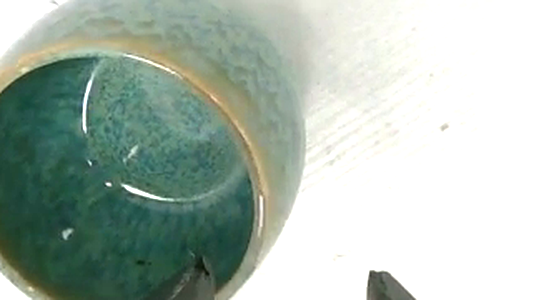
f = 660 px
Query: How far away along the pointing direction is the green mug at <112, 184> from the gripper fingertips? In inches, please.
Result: Roughly 3.7 inches
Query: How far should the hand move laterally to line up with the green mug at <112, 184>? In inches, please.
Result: Left: 3.0 inches
